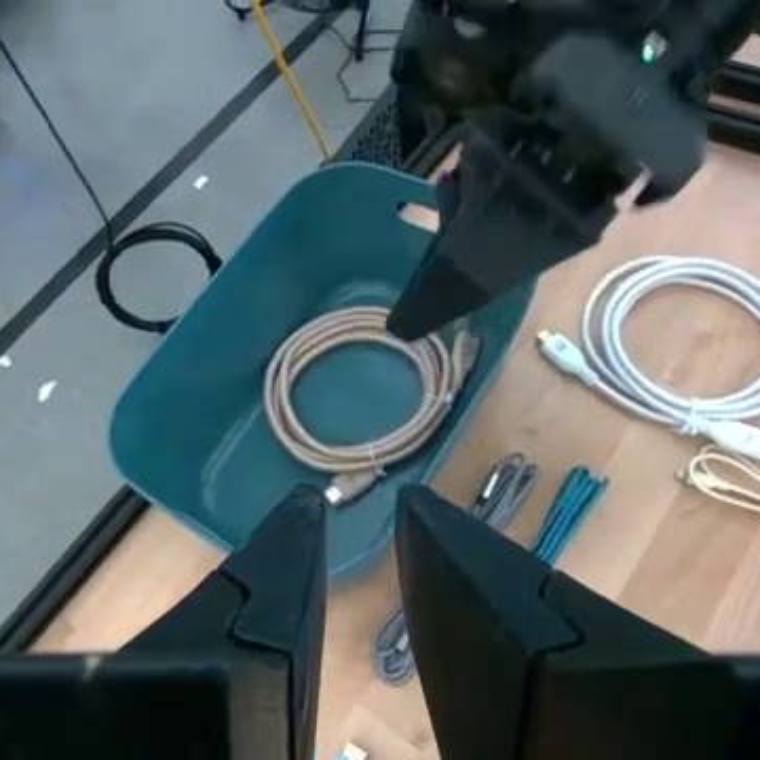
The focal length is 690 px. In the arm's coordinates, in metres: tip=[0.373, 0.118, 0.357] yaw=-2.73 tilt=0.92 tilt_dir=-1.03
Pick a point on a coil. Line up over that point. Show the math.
Coil: at (404, 438)
Spot straight below the gripper: (413, 729)
Offset right in the image ≈ 0.011 m
Offset up in the image ≈ 0.182 m
Image right, in the arm's axes = (cos(yaw), sin(yaw)) = (cos(-2.73), sin(-2.73)) = (-0.916, -0.400)
Image up, in the arm's axes = (-sin(yaw), cos(yaw)) = (0.400, -0.916)
Move = offset right × image right + offset up × image up = 0.011 × (-0.916, -0.400) + 0.182 × (0.400, -0.916) = (0.063, -0.171) m
Goal = tip + move = (0.373, 0.118) + (0.063, -0.171) = (0.436, -0.053) m
Length of the move = √(0.063² + (-0.171)²) = 0.182 m
Lined up to begin with (within 0.02 m)? 0.182 ≥ 0.02, so no
